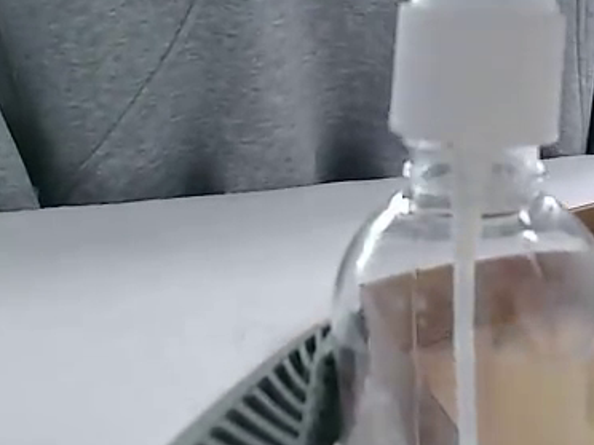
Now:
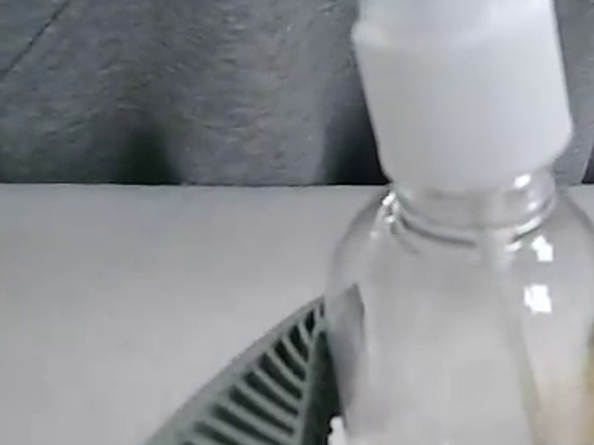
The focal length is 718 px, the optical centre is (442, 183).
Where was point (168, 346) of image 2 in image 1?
[236, 259]
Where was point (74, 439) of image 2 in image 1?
[188, 300]
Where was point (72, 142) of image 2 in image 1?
[154, 173]
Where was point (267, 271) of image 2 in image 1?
[291, 223]
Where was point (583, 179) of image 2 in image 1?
hidden
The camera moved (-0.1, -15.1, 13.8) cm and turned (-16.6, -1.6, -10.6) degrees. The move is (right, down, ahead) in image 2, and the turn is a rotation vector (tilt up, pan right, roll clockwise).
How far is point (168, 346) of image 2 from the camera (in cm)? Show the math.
Same point in image 1: (236, 259)
Lens distortion: small
Corrected for the turn = (236, 259) rotated by (16.6, 1.6, 10.6) degrees = (263, 12)
Parallax in y = 12 - 346 = -334 px
Pixels from centre = 12 - 183 = -171 px
Depth = (focal length × move down - pixels from centre × move ahead) / parallax = (718 × (-15.1) - (-171) × 13.8) / (-334) = (-10841.8 - (-2359.8)) / (-334) = -8482 / (-334) = 25.4 cm
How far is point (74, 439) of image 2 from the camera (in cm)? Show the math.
Same point in image 1: (188, 300)
Lens distortion: small
Corrected for the turn = (188, 300) rotated by (16.6, 1.6, 10.6) degrees = (212, 45)
Parallax in y = 45 - 439 = -394 px
Pixels from centre = 45 - 183 = -138 px
Depth = (focal length × move down - pixels from centre × move ahead) / parallax = (718 × (-15.1) - (-138) × 13.8) / (-394) = (-10841.8 - (-1904.4)) / (-394) = -8937.4 / (-394) = 22.7 cm
